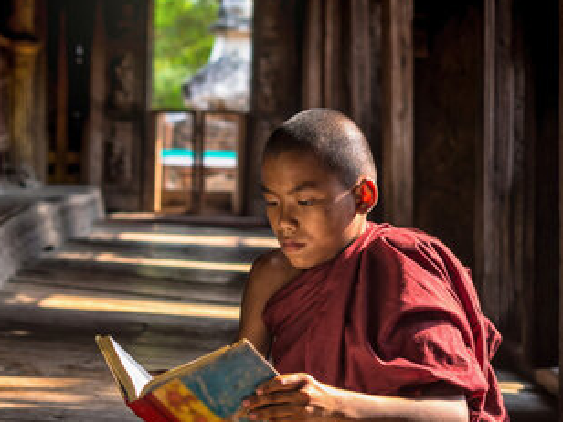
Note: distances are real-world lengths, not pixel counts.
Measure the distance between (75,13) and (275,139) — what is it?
40.7 feet

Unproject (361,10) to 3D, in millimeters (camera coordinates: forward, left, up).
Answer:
(7206, -472, 1191)

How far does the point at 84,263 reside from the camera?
28.9 feet

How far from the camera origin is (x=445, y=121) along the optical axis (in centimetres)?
679

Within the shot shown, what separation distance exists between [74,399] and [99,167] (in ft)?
34.2

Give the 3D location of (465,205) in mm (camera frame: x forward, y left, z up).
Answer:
(6552, -1000, 30)

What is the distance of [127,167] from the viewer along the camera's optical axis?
14539mm

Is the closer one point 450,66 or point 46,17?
point 450,66

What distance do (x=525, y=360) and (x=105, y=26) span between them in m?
10.5

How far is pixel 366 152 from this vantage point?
248 cm

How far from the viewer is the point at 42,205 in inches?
378

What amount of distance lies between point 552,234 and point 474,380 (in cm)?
239

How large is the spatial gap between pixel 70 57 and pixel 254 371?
41.9ft

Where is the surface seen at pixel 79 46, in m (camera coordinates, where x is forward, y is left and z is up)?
(14.43, 2.39, 1.94)

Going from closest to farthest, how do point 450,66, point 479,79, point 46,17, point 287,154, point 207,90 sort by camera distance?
point 287,154 → point 479,79 → point 450,66 → point 46,17 → point 207,90

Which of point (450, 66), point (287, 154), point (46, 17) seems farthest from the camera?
point (46, 17)

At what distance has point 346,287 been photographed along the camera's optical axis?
2.44 m

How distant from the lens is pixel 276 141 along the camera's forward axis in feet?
7.92

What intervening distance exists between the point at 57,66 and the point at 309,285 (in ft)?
40.0

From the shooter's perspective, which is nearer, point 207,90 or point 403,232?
point 403,232

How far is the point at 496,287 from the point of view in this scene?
5281 mm

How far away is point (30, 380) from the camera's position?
450 centimetres

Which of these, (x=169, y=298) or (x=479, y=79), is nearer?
(x=479, y=79)
